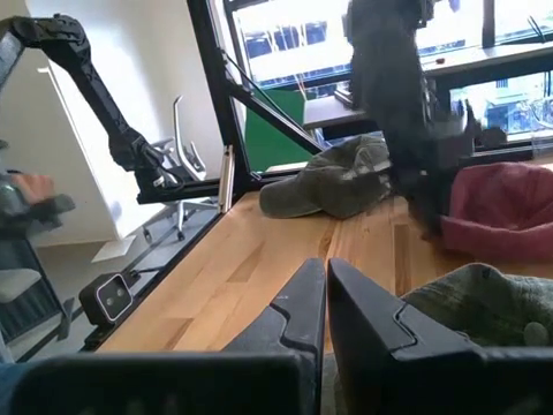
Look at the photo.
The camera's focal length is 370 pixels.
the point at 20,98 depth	2.65 m
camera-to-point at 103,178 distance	2.90 m
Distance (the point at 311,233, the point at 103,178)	2.71 m
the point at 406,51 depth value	0.32 m
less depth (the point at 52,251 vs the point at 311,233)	The point at 311,233
